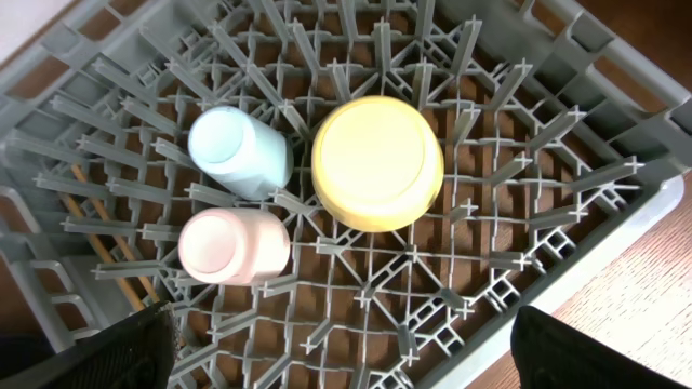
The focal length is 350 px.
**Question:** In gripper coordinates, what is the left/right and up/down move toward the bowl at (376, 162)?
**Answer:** Right 2.5 centimeters and down 2.1 centimeters

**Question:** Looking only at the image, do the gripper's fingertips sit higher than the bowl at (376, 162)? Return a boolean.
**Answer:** False

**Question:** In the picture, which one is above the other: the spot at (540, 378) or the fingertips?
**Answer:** The fingertips

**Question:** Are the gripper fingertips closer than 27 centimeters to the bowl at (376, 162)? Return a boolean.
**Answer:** True

